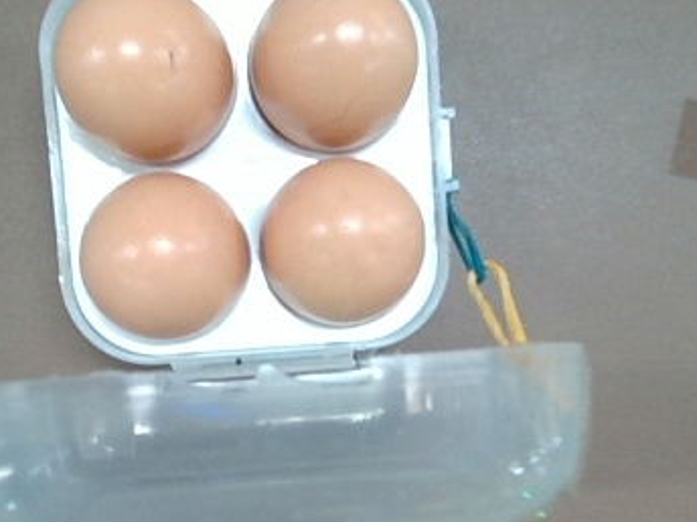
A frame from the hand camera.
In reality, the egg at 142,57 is four centimetres wide.
